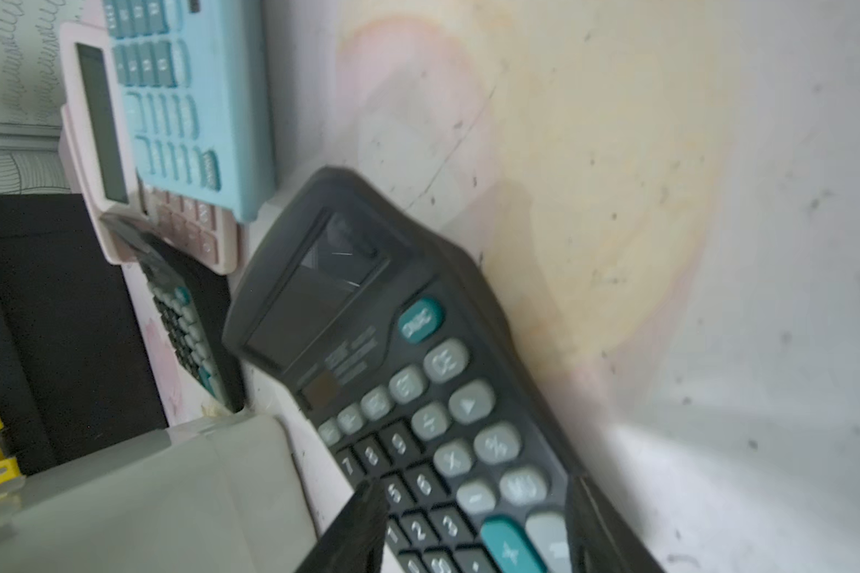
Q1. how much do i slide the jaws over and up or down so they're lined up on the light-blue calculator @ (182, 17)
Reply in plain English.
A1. Approximately 131 mm to the left and 115 mm up.

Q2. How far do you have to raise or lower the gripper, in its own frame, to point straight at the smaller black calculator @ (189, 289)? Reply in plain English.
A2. The up/down offset of the smaller black calculator @ (189, 289) from the tool axis, in the gripper's frame, is 23 mm down.

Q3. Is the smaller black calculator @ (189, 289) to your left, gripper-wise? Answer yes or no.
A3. Yes.

